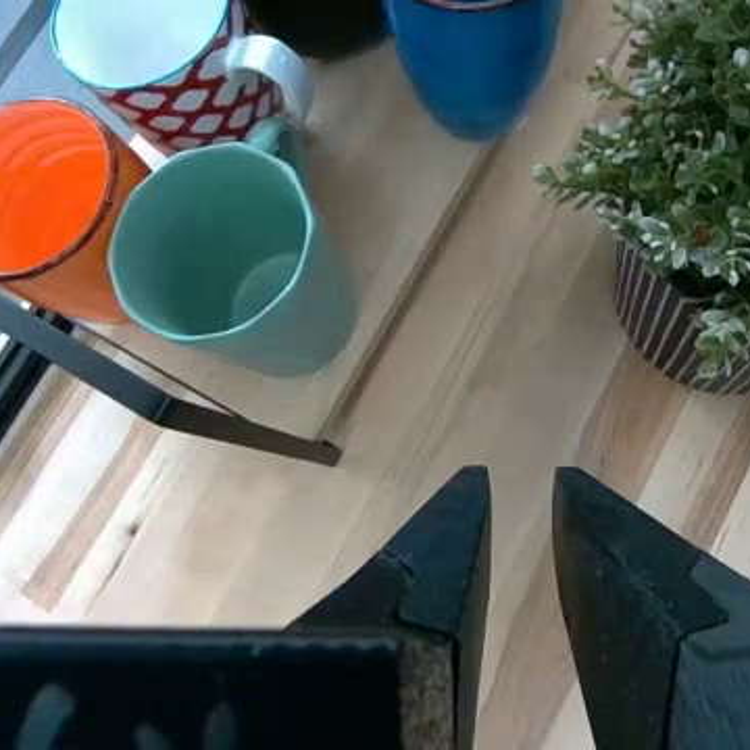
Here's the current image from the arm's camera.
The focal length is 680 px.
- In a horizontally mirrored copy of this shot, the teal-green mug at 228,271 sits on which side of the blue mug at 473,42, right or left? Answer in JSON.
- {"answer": "right"}
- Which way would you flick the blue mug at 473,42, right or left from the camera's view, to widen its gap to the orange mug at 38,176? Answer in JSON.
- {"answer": "right"}
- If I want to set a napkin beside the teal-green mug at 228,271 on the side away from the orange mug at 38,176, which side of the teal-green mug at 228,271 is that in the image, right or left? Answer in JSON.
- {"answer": "right"}
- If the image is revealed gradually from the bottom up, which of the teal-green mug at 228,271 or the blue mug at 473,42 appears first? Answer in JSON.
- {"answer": "the teal-green mug"}
